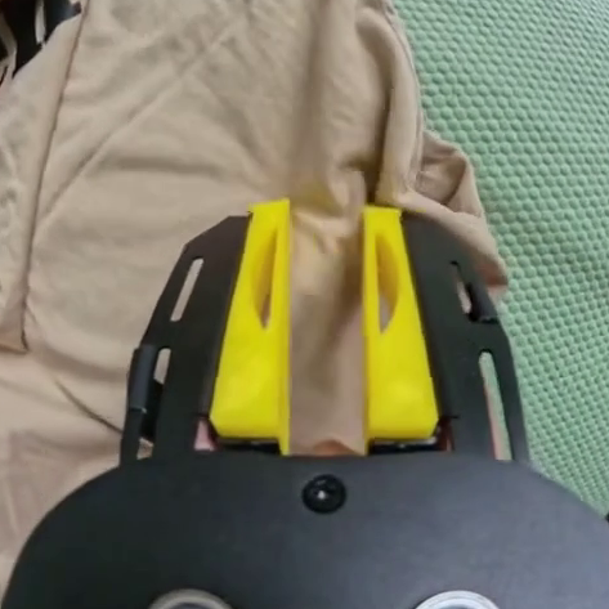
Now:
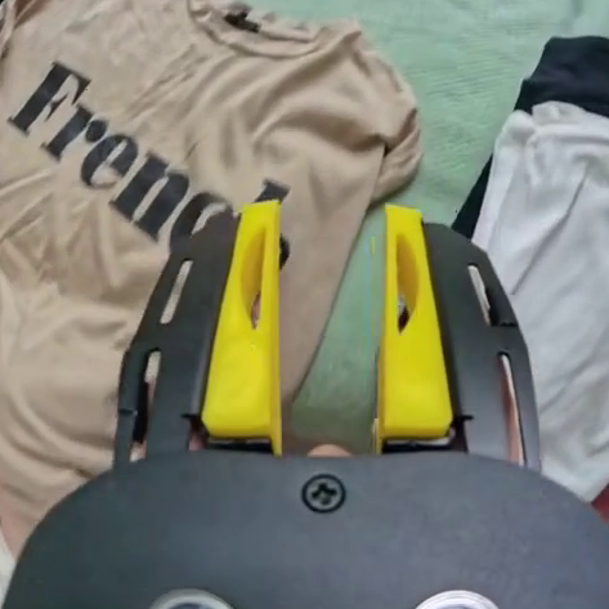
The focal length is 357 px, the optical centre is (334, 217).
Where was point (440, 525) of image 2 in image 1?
on the gripper
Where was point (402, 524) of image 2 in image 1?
on the gripper
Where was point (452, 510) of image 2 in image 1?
on the gripper
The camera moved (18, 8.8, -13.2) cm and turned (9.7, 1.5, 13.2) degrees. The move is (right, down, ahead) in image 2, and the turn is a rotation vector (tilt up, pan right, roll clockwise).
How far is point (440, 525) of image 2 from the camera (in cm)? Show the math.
Same point in image 1: it moves with the camera, so can't triangulate
Depth: about 3.9 cm
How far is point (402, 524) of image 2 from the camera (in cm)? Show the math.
Same point in image 1: it moves with the camera, so can't triangulate
Depth: about 4.0 cm
